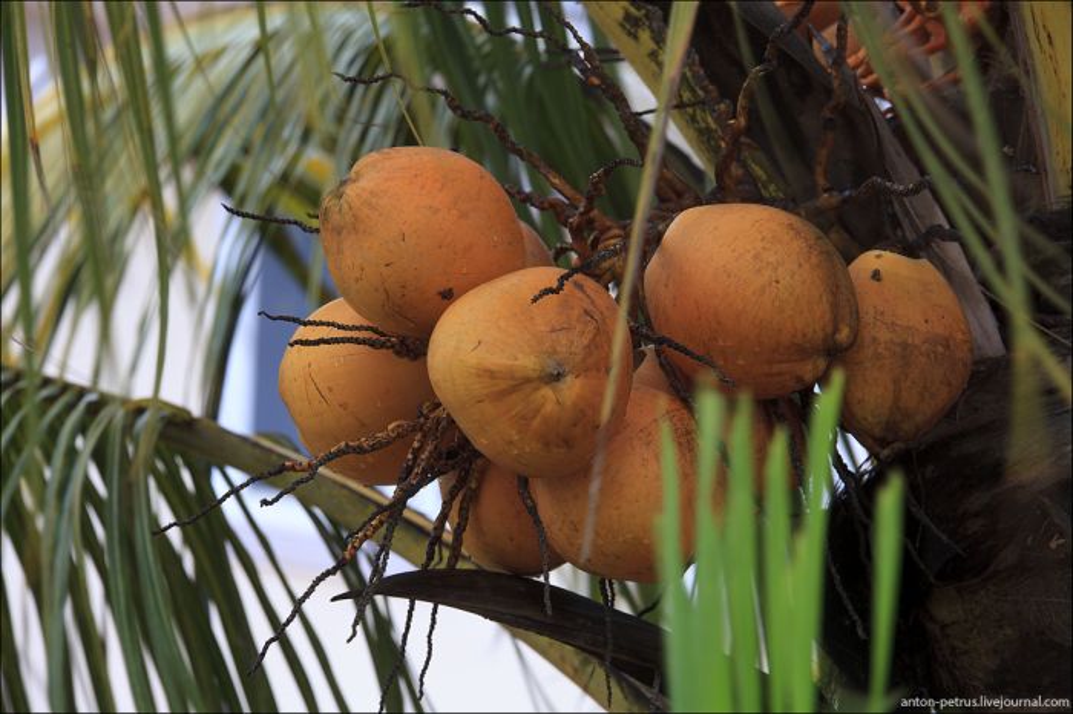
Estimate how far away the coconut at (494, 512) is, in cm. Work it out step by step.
Opposite edges: (482, 468), (540, 574)
Real size ≈ 10.6 cm
Size in the image = √((540 − 482)² + (574 − 468)²) = 121 px
Focal length ≈ 3690 px
Depth = focal length × real size / size in the image = 3690 × 10.6 / 121 = 323.3 cm
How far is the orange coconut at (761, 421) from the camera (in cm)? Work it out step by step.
Opposite edges: (645, 347), (795, 480)
Real size ≈ 17.2 cm
Size in the image = √((795 − 645)² + (480 − 347)²) = 200 px
Depth = focal length × real size / size in the image = 3690 × 17.2 / 200 = 317.3 cm
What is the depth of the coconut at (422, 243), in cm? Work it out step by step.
Opposite edges: (338, 291), (494, 177)
Real size ≈ 16.2 cm
Size in the image = √((494 − 338)² + (291 − 177)²) = 193 px
Depth = focal length × real size / size in the image = 3690 × 16.2 / 193 = 309.7 cm
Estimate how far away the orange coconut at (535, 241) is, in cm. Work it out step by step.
Opposite edges: (521, 220), (530, 266)
Real size ≈ 4.1 cm
Size in the image = √((530 − 521)² + (266 − 220)²) = 47 px
Depth = focal length × real size / size in the image = 3690 × 4.1 / 47 = 321.9 cm
